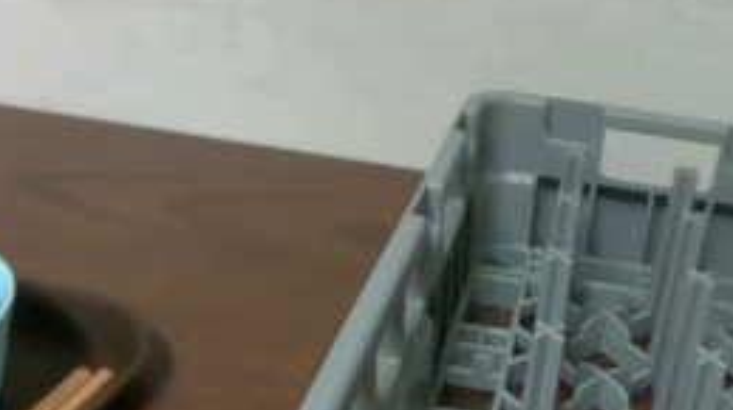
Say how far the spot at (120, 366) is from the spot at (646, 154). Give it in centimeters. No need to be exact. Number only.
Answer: 28
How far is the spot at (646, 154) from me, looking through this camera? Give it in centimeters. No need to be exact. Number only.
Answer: 49
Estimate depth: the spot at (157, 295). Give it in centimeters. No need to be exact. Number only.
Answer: 48
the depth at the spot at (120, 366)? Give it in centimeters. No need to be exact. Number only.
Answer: 41
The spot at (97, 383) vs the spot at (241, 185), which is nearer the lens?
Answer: spot at (97, 383)
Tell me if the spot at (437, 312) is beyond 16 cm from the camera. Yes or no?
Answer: yes
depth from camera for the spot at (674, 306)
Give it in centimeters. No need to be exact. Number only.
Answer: 40
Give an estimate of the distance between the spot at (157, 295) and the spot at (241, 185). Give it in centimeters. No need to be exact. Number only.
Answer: 14
